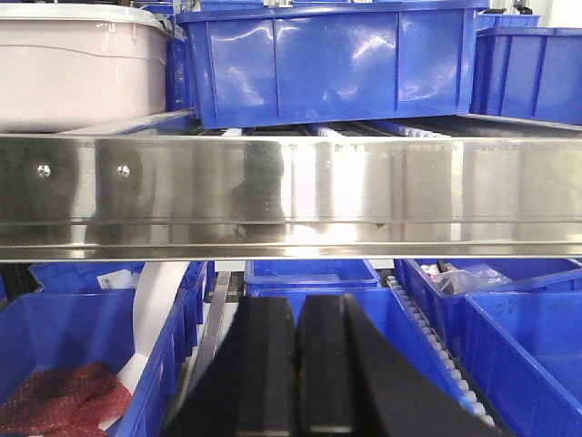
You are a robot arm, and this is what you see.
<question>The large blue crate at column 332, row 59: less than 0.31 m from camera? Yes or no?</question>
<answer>no</answer>
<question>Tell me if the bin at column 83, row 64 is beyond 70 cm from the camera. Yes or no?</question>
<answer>no</answer>
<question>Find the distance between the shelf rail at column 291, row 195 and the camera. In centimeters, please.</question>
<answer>It's roughly 35 cm from the lens.</answer>
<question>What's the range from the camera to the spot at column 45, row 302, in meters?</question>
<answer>Close to 0.90 m.</answer>
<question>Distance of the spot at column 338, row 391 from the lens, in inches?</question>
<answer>The depth is 3 in.</answer>
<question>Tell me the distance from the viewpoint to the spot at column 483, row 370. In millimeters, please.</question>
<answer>Around 862 mm.</answer>
